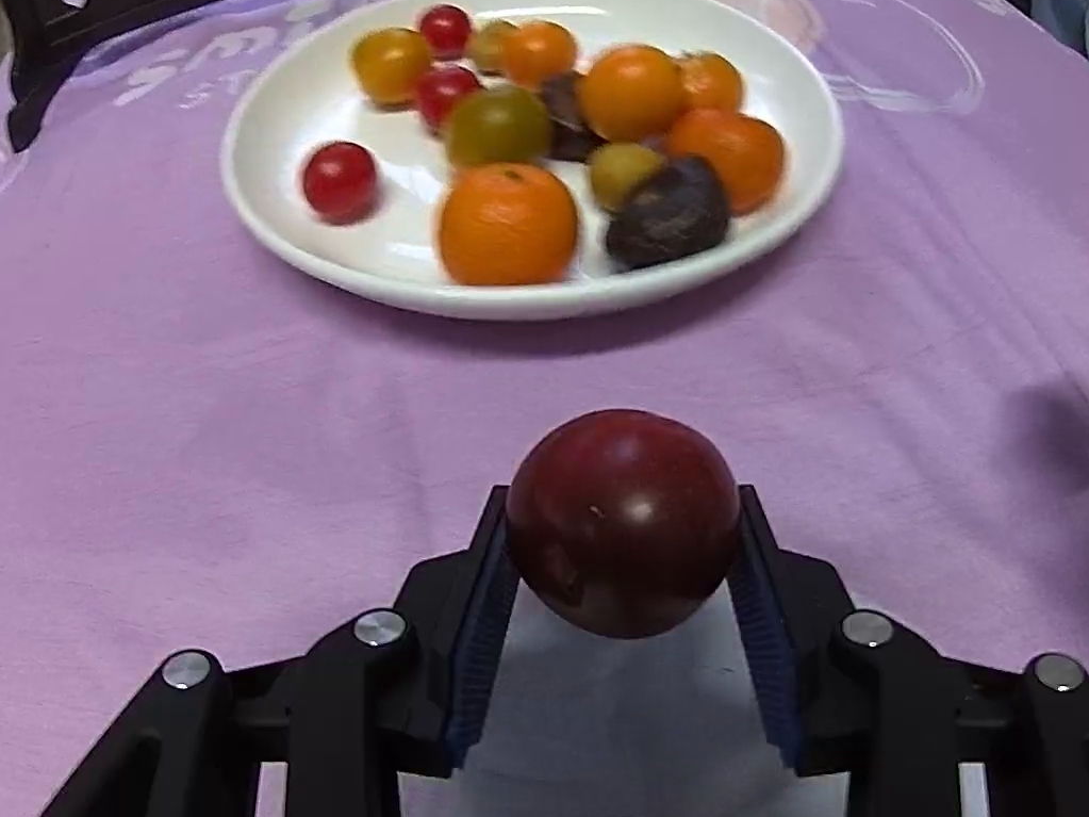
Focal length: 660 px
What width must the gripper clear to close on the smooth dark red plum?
36 millimeters
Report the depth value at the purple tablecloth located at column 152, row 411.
182 millimeters
